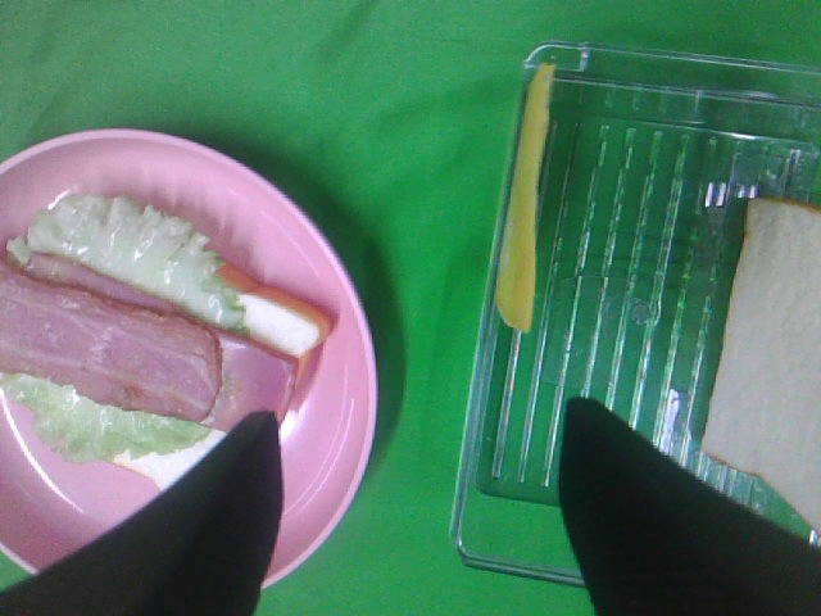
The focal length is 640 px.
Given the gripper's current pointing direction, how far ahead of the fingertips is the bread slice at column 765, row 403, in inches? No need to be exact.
~4 in
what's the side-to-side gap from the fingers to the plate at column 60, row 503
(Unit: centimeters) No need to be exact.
Left 16 cm
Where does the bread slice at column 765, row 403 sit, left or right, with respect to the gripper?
Right
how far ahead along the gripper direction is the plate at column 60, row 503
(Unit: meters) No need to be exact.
~0.15 m
